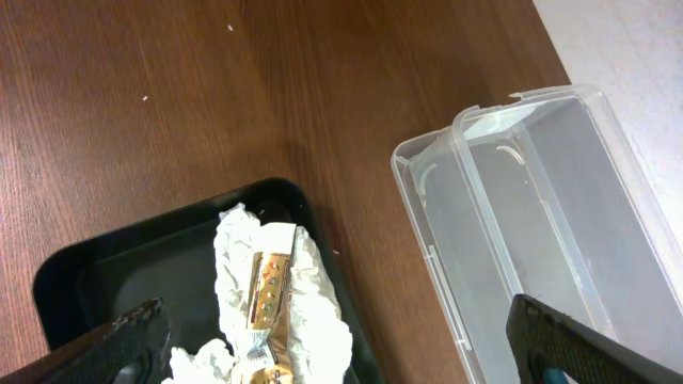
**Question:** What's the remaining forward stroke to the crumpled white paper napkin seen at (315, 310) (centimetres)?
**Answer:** 13.5 cm.

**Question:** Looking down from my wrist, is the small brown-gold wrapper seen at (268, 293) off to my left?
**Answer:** Yep.

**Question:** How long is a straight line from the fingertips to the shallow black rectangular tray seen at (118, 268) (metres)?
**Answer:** 0.240 m.

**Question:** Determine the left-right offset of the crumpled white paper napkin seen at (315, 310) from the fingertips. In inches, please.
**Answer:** 0.8 in left.

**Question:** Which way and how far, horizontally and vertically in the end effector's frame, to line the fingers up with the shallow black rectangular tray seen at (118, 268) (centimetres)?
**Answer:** 17.0 cm left, 9.5 cm down.

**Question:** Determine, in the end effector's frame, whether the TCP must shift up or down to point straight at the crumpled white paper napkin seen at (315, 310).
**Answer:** Down.

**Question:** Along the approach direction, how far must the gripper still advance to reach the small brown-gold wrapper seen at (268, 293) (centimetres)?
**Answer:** 12.7 cm.

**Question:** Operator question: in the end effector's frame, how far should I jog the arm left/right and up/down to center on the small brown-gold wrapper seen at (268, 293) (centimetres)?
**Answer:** 5.4 cm left, 10.9 cm down.

